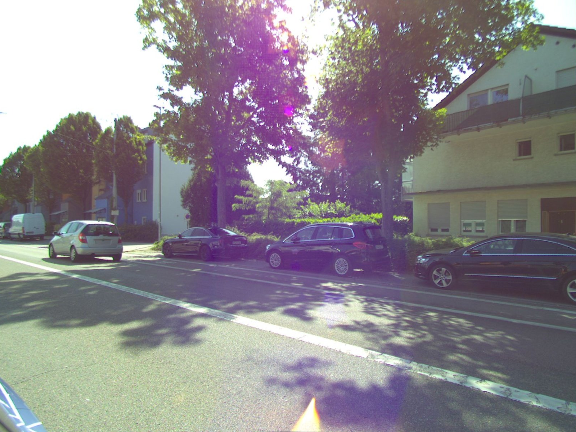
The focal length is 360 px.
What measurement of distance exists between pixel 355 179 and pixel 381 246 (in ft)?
72.8

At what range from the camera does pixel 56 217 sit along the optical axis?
51994mm

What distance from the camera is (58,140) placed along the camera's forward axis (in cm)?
3738

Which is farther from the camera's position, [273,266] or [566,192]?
[566,192]

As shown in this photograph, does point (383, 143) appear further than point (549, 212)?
No

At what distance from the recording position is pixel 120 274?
410 inches

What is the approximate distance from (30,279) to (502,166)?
19.1 meters

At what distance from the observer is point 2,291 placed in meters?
7.76

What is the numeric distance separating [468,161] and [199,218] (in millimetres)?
17727

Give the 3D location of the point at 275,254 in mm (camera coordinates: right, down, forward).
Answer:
(-422, 1316, 12630)

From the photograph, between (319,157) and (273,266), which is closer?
(273,266)

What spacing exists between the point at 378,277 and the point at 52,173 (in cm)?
3770

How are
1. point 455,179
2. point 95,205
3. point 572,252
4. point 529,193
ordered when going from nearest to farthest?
point 572,252 < point 529,193 < point 455,179 < point 95,205

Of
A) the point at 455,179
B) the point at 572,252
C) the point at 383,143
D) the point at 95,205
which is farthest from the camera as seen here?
the point at 95,205

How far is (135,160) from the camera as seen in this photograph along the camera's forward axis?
31.4 m

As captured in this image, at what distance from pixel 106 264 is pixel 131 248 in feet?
4.19

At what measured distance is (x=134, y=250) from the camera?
13.0 meters

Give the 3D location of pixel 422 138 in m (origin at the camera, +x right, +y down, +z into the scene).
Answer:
(4.56, -2.54, 12.11)

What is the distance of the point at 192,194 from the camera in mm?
25676

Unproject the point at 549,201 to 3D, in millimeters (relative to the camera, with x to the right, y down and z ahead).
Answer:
(11496, -626, 15692)

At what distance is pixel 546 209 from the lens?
51.8 feet

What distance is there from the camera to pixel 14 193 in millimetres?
51775

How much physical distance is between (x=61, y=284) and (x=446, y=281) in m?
9.22
